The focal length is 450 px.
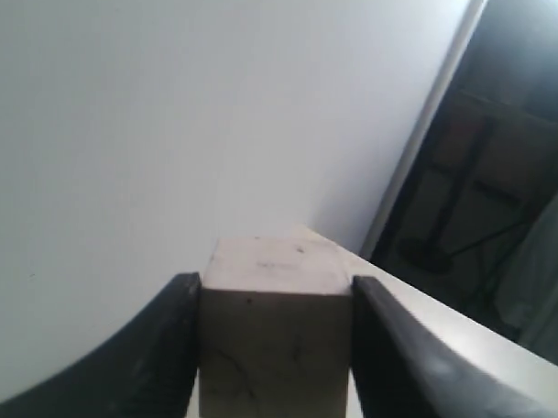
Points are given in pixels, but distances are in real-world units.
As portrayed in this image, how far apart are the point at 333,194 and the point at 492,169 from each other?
192.9 centimetres

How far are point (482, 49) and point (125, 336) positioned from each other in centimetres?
261.5

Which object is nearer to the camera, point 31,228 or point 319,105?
point 31,228

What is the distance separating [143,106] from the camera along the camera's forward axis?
418 millimetres

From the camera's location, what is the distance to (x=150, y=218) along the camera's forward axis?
51.7cm

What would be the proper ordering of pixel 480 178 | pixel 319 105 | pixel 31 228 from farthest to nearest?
pixel 480 178
pixel 319 105
pixel 31 228

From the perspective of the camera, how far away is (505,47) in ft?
7.522

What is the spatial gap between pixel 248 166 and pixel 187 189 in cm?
12.0

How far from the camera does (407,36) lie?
0.868m

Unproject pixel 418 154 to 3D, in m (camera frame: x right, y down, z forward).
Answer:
(0.408, -0.160, 1.324)

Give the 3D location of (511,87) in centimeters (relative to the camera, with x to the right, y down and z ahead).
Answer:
(120.3, -62.9, 233.9)

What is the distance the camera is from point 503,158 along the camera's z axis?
2.503 metres

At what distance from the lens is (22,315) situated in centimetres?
43.7

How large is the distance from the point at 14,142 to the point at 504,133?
257.7cm

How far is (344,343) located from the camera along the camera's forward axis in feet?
0.368

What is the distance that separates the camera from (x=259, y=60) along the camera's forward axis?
53.2 centimetres

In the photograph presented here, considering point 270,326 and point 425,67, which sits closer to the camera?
point 270,326

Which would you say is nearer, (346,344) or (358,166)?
(346,344)

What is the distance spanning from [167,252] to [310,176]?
1.100 feet

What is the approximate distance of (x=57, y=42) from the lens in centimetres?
31.8

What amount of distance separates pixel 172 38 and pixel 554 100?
2.432m

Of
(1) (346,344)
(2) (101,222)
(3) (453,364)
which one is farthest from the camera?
(2) (101,222)

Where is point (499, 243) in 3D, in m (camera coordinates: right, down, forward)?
(1.203, 0.185, 2.504)
